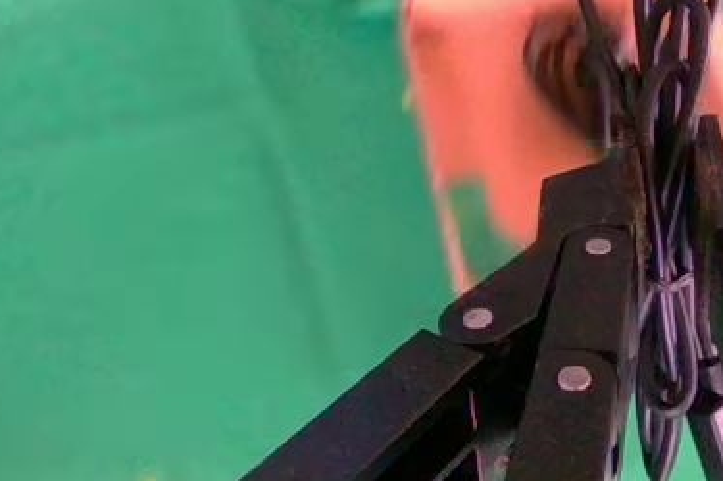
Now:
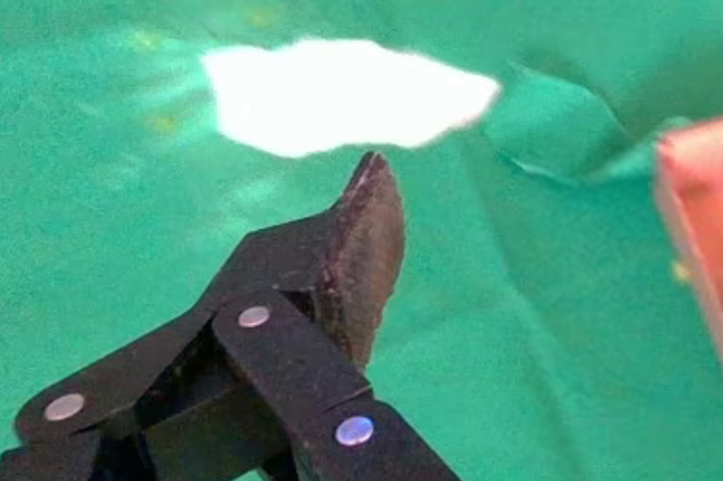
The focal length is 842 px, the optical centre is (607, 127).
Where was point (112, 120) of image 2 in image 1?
out of view
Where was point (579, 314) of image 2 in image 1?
[315, 124]
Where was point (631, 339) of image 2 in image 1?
[356, 149]
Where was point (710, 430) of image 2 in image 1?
[407, 225]
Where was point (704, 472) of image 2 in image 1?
[397, 255]
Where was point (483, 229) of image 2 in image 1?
[239, 40]
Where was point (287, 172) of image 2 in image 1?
out of view
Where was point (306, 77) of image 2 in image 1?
out of view
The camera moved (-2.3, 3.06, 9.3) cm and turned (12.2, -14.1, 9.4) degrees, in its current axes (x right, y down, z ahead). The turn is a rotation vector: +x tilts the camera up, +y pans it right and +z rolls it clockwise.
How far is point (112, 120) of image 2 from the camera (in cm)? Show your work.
Same point in image 1: out of view, so can't triangulate
Depth by eye ≈ 45.7 cm
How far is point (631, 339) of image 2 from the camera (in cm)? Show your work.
Same point in image 1: (356, 149)
Lens distortion: small
Without the rotation = (356, 149) rotated by (-12.2, 14.1, -9.4) degrees = (587, 352)
Parallax in x = 587 − 631 = -44 px
Pixels from centre = 587 − 607 = -20 px
Depth = (focal length × move right − pixels from centre × move ahead) ÷ parallax = (842 × (-2.3) − (-20) × 9.3) ÷ (-44) = (-1936.6 − (-186)) ÷ (-44) = -1750.6 ÷ (-44) = 39.8 cm
